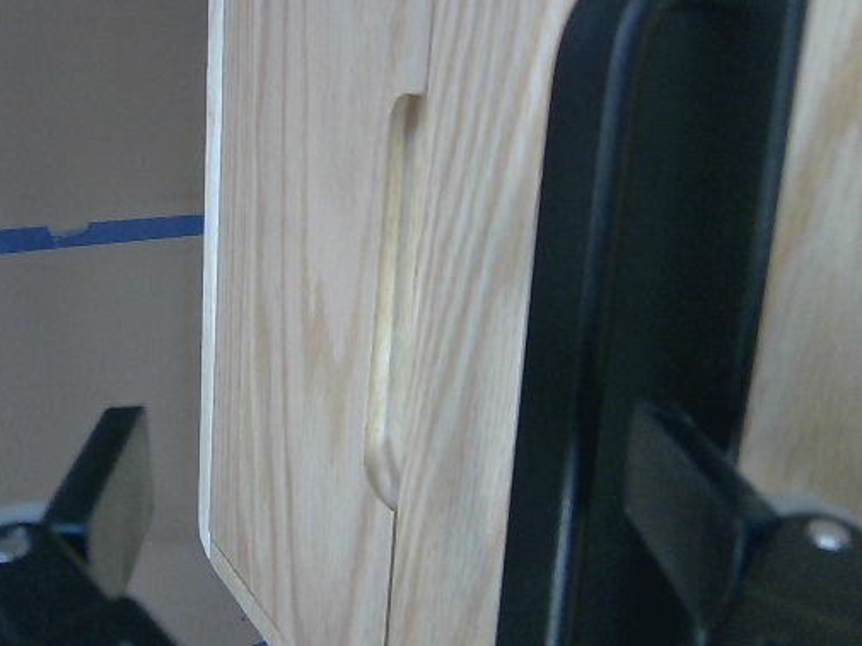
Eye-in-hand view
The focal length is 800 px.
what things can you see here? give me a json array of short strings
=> ["light wood panels", "slot cut in the wood", "black tray or bin", "strip of blue tape", "brownish-grey surface", "gripper fingers"]
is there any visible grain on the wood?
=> yes, clear streaky grain
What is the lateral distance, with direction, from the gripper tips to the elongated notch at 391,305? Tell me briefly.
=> Close to 0.5 cm right.
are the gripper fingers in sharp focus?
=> no, they're blurry
